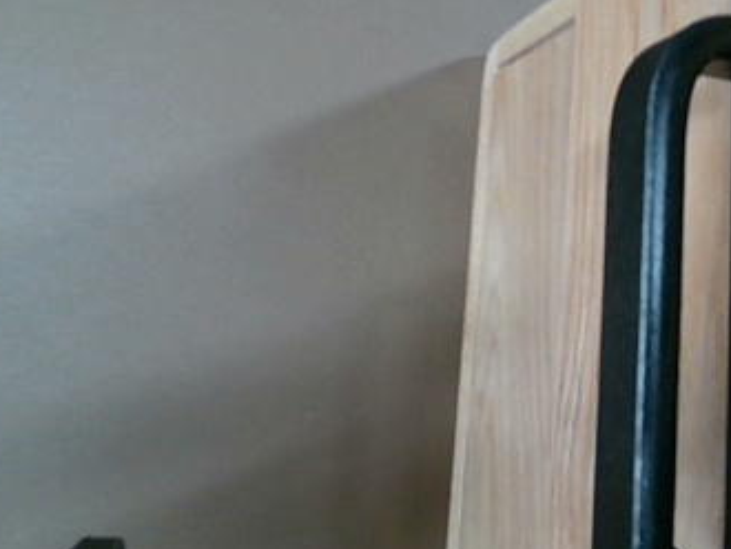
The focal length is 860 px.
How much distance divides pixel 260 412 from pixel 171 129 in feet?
0.405

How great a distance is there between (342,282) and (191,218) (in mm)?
69

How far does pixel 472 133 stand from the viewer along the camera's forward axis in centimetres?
39.9

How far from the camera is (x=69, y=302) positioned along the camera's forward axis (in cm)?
34.8

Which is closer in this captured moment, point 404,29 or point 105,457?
point 105,457

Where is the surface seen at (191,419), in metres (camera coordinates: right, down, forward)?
(-0.070, 0.059, 0.358)

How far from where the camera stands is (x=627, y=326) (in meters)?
0.128

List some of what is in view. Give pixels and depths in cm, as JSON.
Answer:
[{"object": "handle", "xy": [639, 428], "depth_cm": 12.3}]

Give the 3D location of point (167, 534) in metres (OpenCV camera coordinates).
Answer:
(-0.078, 0.103, 0.354)

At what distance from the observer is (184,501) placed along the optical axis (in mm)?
356

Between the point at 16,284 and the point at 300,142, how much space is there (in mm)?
127

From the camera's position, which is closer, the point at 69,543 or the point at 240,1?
the point at 69,543

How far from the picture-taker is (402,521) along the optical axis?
1.256ft

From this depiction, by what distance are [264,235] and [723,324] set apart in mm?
239

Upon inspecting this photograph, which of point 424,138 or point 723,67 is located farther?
point 424,138

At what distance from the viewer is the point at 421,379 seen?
38.8cm

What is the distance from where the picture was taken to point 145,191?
357 millimetres

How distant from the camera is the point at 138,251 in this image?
355mm
